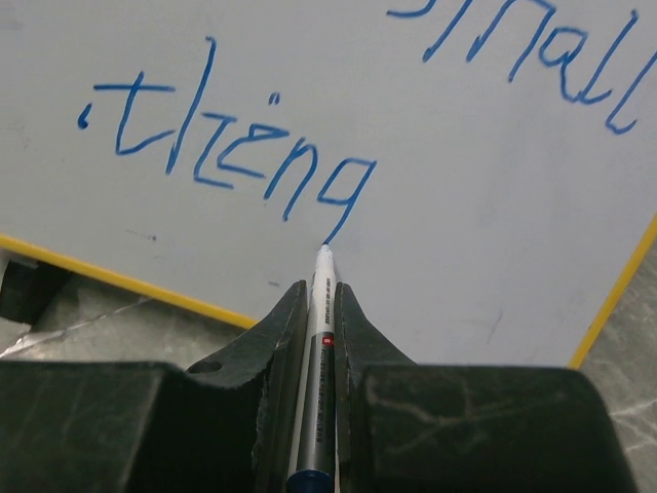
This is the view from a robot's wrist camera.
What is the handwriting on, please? A white board with yellow edges
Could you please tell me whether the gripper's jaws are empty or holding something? The gripper's jaws are closed around a pen-like object.
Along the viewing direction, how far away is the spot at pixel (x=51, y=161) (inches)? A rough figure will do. Measured from the camera, the spot at pixel (x=51, y=161) is 7 inches away.
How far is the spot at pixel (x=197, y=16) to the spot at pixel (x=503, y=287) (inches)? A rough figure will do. The vector from the spot at pixel (x=197, y=16) to the spot at pixel (x=503, y=287) has a length of 8 inches.
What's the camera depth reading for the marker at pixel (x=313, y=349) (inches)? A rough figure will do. The distance between the lens and the marker at pixel (x=313, y=349) is 5 inches.
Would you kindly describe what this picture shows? A dark gripper holds a marker with its tip against a white, yellow-edged board that has blue handwriting on it, above a grey marbled surface.
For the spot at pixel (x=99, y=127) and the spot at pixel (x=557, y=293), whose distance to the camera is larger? In terms of distance to the camera, between the spot at pixel (x=99, y=127) and the spot at pixel (x=557, y=293) the larger belongs to the spot at pixel (x=557, y=293).
